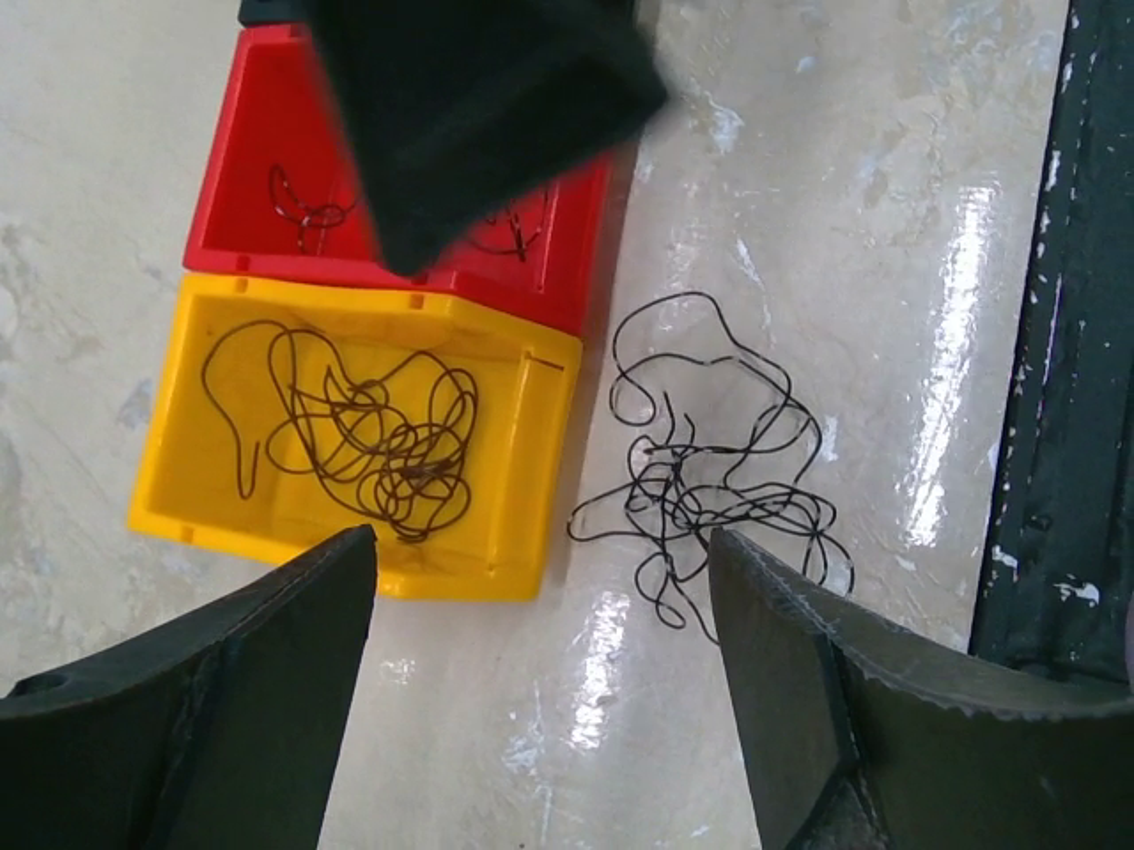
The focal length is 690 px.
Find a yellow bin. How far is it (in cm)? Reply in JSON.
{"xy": [296, 362], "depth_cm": 36.1}
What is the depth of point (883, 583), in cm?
29.3
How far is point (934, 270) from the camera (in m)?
0.30
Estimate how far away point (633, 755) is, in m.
0.31
